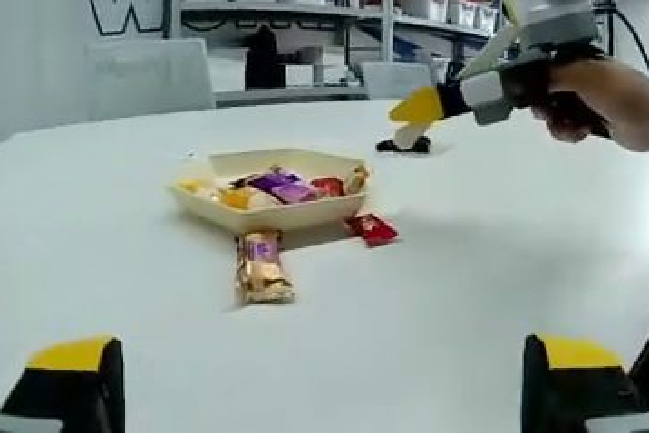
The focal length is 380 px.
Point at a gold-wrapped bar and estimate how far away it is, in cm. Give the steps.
Location: (263, 267)
Endpoints: (238, 268), (283, 268)
Span in pixels = 283 − 238 = 45 px
Real span ≈ 3.1 cm
Depth = focal length × real span ÷ span in pixels = 380 × 3.1 ÷ 45 = 26.2 cm
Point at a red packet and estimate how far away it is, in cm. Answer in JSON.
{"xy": [370, 227], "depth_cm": 32.9}
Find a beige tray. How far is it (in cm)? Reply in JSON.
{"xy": [209, 212], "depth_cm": 33.1}
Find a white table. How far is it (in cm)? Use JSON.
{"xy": [8, 283], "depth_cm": 21.8}
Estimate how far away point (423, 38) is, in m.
3.44
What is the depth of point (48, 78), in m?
2.05
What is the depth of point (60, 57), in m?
2.08
